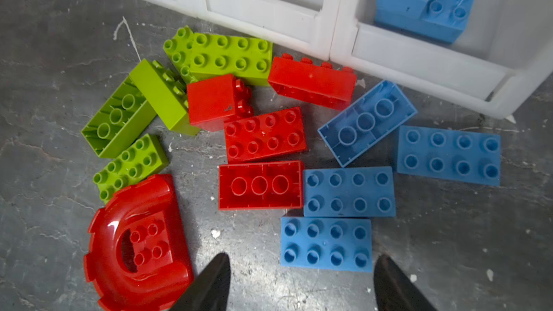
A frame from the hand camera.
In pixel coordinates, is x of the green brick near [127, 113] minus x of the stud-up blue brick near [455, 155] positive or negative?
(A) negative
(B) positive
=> (A)
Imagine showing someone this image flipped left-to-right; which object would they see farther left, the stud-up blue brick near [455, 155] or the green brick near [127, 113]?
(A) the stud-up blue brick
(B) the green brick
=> (A)
